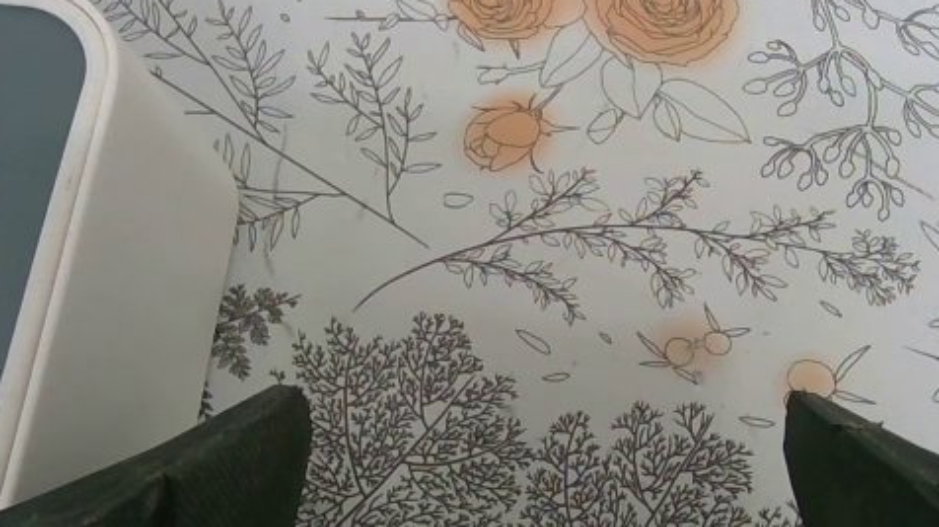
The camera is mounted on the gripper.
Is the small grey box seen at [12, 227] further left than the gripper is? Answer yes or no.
yes

